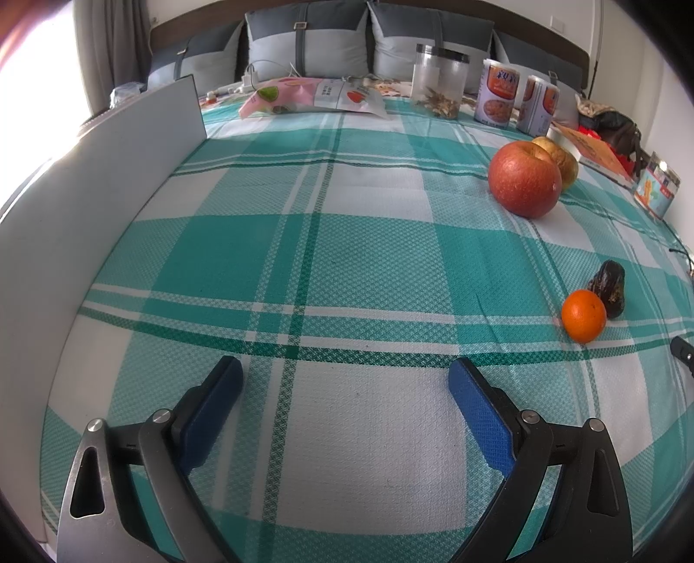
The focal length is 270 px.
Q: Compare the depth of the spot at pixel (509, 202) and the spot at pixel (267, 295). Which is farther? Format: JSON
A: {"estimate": "spot at pixel (509, 202)"}
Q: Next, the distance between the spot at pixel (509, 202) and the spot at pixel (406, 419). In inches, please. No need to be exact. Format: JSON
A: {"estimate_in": 7}
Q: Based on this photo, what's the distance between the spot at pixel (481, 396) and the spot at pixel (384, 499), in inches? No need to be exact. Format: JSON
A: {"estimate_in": 2}
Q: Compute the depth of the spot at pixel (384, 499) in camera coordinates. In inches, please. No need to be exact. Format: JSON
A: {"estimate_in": 3}
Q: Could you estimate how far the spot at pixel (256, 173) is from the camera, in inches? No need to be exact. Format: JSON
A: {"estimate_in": 9}
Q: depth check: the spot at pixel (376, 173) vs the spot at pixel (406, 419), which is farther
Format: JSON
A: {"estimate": "spot at pixel (376, 173)"}
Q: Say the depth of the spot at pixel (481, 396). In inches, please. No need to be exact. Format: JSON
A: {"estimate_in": 3}
